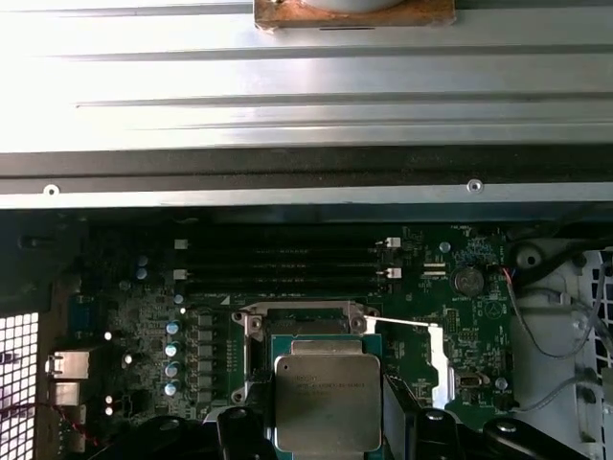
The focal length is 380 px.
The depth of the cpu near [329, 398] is 14.4 cm.
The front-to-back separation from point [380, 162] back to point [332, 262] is 14.5 cm.
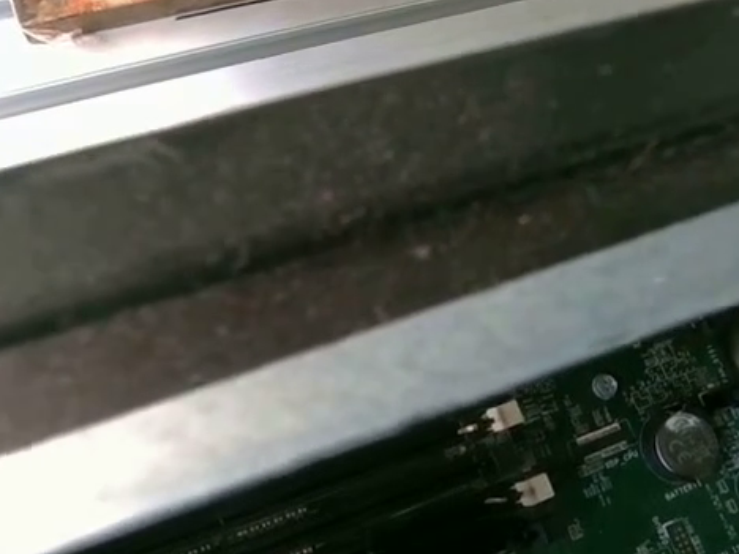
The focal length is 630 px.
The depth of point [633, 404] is 19.0 cm.
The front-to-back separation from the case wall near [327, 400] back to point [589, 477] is 15.0 cm.
